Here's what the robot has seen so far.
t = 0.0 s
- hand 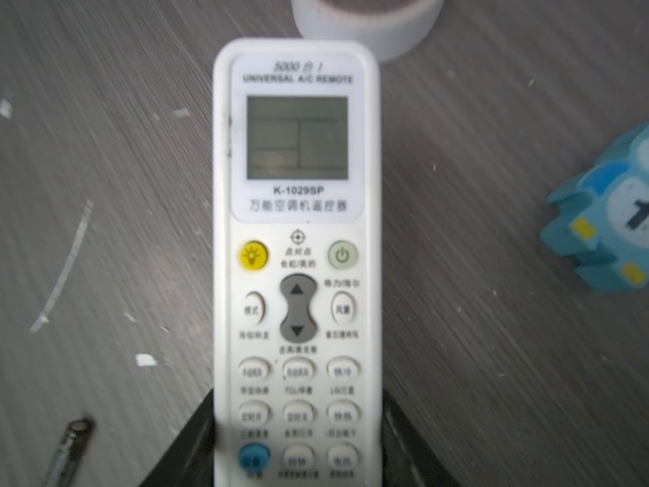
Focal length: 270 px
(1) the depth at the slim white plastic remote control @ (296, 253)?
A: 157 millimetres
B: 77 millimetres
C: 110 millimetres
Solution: B
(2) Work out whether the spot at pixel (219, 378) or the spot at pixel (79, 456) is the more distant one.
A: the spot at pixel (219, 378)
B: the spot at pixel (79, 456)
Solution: B
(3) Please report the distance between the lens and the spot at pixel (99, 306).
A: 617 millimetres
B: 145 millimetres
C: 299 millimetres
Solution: B
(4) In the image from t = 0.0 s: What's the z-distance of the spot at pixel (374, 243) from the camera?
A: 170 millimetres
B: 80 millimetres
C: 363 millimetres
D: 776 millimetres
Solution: B
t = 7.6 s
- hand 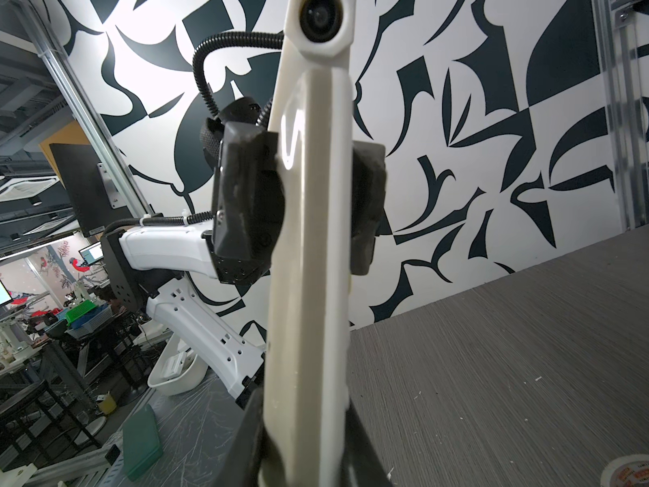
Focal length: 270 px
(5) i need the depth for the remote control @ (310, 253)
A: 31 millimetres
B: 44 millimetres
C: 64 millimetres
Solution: C
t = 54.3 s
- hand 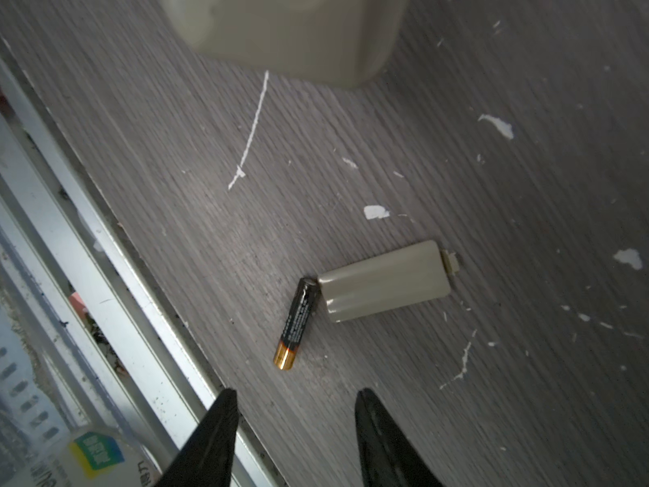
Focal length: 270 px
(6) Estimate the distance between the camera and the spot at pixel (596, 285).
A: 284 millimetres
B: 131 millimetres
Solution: B
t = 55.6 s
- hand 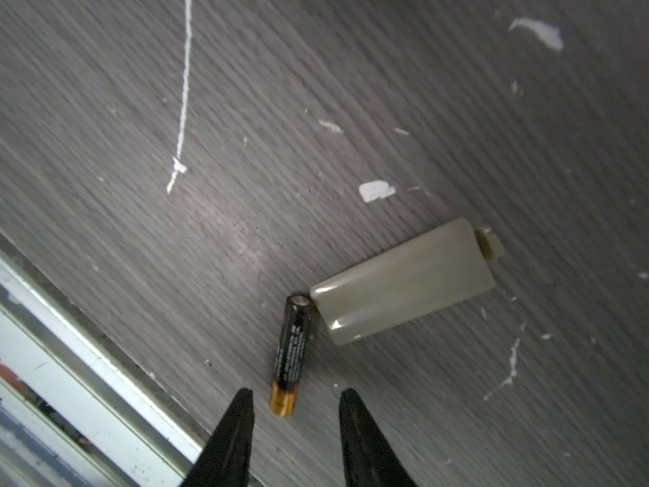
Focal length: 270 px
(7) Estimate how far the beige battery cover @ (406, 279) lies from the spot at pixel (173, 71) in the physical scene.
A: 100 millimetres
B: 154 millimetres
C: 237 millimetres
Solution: A
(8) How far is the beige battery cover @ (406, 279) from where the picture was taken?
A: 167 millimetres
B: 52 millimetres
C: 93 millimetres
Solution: C
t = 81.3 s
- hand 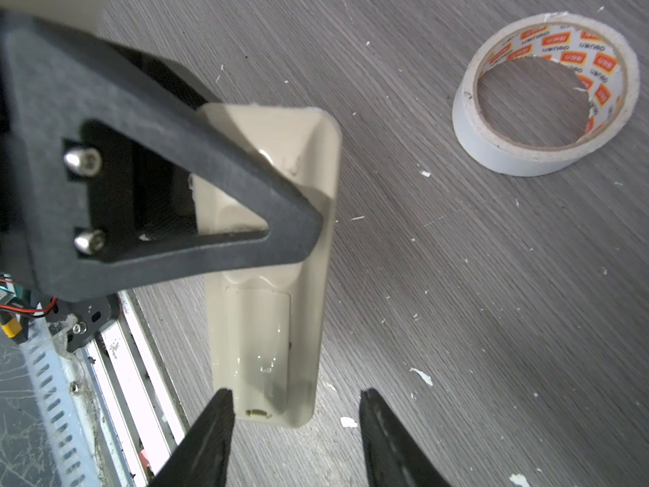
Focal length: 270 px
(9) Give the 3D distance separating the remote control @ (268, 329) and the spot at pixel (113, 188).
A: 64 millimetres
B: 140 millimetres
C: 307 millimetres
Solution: A
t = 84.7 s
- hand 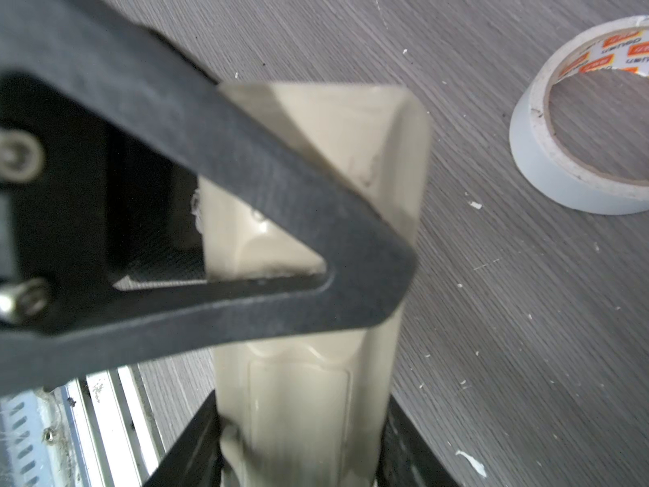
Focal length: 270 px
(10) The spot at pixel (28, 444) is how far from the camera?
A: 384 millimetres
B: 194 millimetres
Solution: B
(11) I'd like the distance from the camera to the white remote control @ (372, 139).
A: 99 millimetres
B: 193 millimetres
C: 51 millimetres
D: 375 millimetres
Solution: C
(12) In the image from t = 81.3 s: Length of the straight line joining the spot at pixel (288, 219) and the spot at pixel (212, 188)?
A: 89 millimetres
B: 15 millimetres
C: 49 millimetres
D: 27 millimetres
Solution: D
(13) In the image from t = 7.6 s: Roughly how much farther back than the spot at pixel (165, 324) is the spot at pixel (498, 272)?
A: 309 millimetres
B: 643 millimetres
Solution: A
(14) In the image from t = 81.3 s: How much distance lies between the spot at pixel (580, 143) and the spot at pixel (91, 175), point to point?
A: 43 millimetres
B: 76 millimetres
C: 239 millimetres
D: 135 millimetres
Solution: C
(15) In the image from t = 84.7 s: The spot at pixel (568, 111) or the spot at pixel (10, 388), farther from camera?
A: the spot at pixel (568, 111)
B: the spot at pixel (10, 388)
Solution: A
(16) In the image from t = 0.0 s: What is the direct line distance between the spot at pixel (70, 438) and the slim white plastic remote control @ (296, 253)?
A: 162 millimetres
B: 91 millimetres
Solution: A
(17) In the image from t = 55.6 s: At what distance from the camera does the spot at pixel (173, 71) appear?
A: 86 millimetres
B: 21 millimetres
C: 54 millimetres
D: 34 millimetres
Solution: A
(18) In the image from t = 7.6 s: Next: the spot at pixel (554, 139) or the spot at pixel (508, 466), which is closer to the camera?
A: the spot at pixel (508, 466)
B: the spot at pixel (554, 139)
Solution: A
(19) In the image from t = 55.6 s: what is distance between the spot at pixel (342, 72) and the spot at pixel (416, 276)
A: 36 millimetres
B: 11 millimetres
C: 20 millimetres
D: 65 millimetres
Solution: D
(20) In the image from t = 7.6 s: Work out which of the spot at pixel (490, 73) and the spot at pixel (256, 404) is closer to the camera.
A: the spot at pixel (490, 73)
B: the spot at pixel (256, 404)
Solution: B
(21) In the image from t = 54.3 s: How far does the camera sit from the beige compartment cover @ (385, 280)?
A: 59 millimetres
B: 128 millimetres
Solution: B
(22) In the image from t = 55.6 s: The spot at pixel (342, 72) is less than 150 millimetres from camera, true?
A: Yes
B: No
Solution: A
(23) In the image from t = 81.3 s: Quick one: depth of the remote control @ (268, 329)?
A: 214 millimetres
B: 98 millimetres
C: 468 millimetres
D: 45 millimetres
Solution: B
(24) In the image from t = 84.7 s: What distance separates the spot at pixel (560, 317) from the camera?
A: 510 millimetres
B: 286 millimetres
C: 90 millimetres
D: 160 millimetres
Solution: D
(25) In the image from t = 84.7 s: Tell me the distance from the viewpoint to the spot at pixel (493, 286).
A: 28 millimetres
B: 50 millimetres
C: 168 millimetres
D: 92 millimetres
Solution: C
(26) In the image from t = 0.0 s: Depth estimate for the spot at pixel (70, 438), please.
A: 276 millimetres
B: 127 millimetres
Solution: B
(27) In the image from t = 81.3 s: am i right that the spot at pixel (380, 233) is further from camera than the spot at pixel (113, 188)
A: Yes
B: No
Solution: A
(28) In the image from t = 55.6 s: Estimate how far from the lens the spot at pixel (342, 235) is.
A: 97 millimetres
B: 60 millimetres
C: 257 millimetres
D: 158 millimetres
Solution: A
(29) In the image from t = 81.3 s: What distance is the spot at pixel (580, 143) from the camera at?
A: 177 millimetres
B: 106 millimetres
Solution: A
